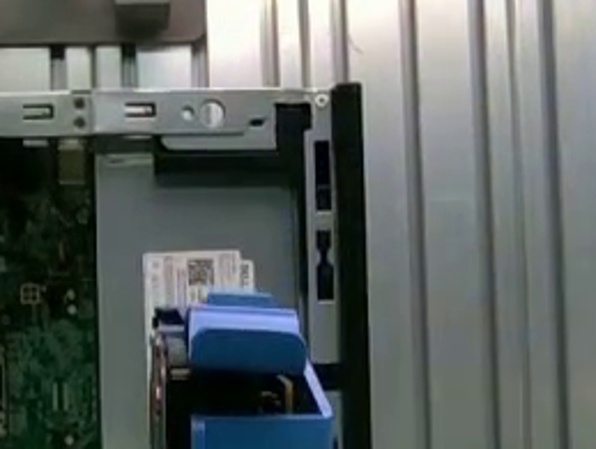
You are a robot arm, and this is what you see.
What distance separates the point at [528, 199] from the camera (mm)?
540 millimeters
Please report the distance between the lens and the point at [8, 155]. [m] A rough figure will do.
0.35 meters
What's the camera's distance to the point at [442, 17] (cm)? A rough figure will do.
54 centimeters
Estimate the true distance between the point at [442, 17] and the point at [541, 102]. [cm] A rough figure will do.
7 centimeters
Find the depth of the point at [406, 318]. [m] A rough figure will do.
0.52 meters
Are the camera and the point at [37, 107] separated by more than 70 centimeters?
no
